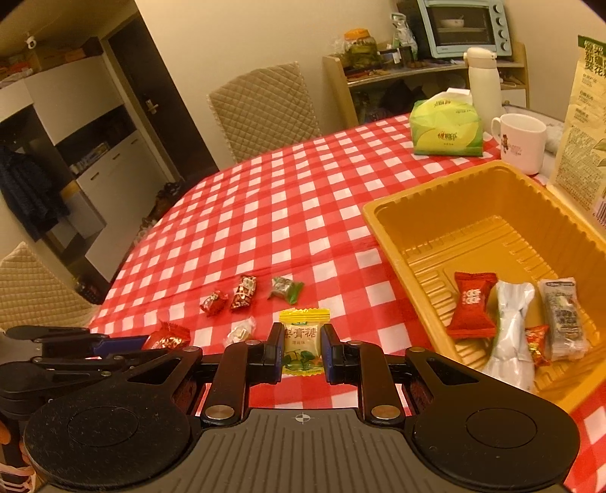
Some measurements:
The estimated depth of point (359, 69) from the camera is 984 millimetres.
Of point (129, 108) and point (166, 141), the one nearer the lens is point (129, 108).
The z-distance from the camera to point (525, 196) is 253 millimetres.
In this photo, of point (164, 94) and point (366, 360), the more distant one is point (164, 94).
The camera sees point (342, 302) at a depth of 307 millimetres.
